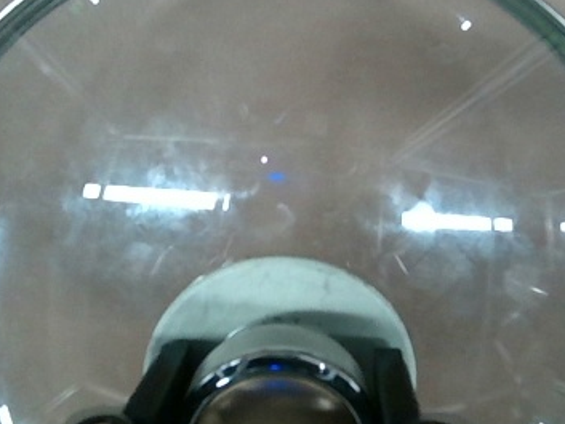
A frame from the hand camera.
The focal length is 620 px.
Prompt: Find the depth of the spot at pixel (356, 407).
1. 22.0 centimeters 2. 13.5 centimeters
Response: 2

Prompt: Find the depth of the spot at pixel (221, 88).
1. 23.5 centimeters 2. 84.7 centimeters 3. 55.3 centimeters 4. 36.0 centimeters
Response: 1

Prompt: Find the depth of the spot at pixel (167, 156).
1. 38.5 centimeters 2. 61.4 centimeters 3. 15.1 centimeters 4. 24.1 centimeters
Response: 4

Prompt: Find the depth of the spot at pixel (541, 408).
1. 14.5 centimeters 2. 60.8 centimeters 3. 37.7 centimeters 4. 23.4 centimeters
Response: 4

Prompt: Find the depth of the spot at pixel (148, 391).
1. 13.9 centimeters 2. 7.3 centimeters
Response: 1

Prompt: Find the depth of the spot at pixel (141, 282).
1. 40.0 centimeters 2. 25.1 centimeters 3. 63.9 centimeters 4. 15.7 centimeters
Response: 2

